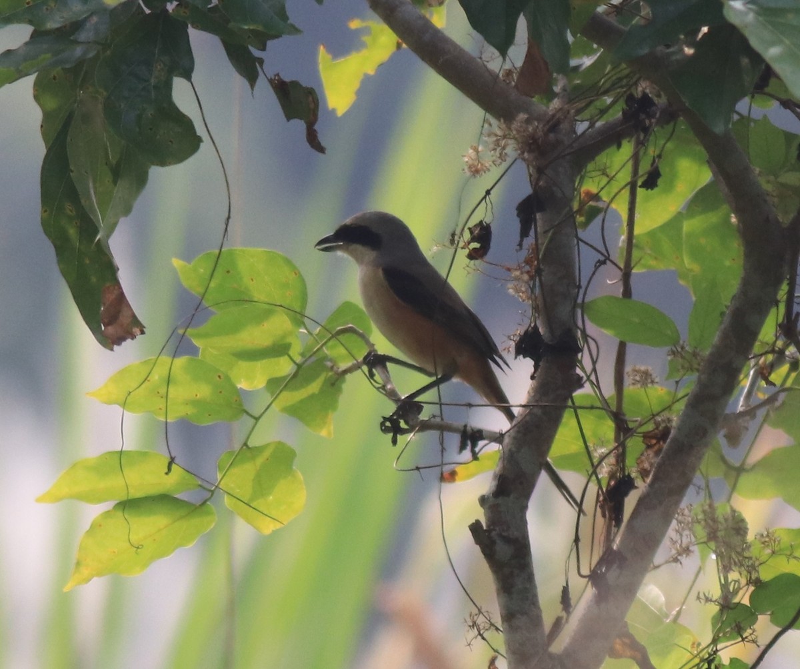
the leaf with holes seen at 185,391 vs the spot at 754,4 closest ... The spot at 754,4.
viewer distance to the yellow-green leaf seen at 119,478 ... 25.9in.
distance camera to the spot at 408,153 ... 39.4in.
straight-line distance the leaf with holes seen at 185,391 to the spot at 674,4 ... 12.5in.
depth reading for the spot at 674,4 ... 20.5in.
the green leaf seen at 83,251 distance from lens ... 25.2in.
